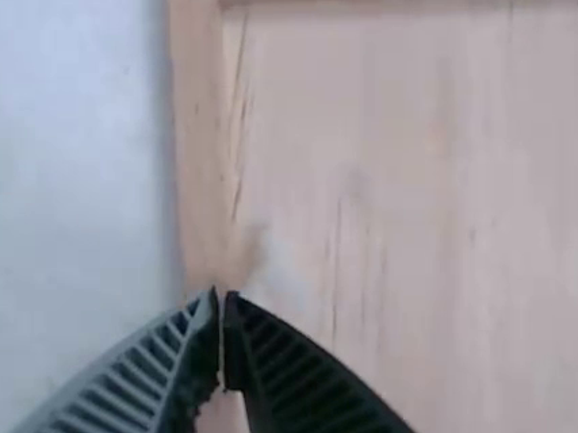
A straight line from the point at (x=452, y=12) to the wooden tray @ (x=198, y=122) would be six centimetres long.
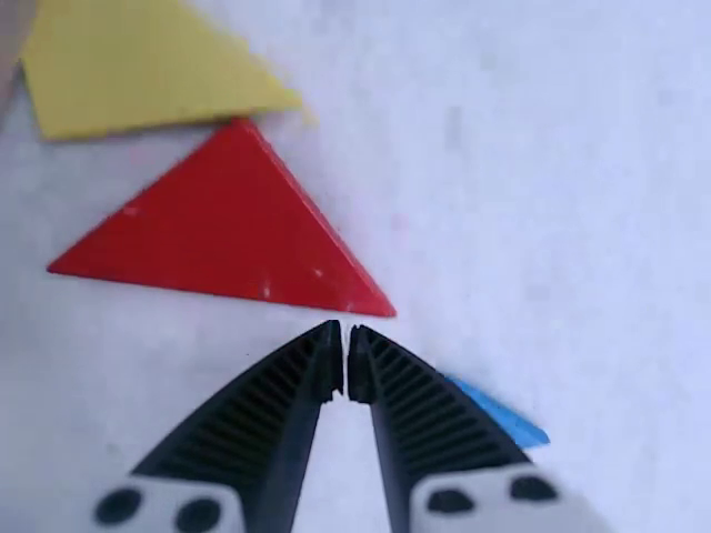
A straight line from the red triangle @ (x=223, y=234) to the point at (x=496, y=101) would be eight centimetres long.
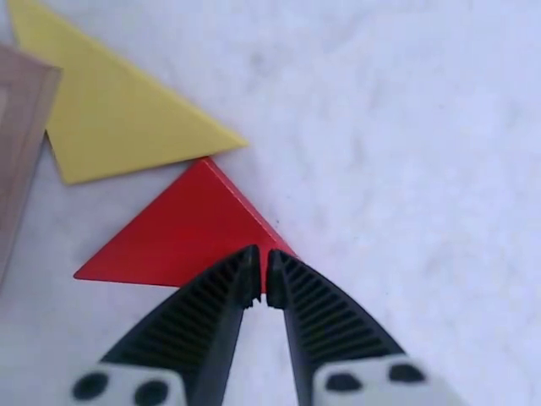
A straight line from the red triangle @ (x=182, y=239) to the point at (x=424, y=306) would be ten centimetres long.
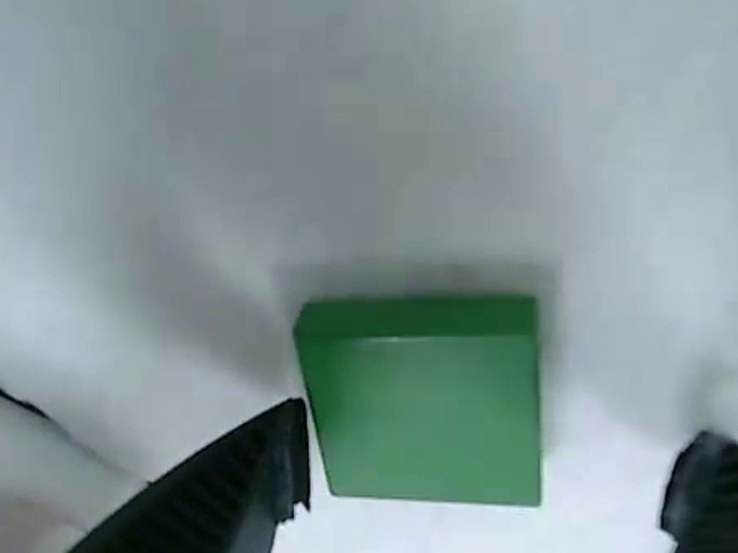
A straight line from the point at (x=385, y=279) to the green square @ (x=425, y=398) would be two centimetres long.
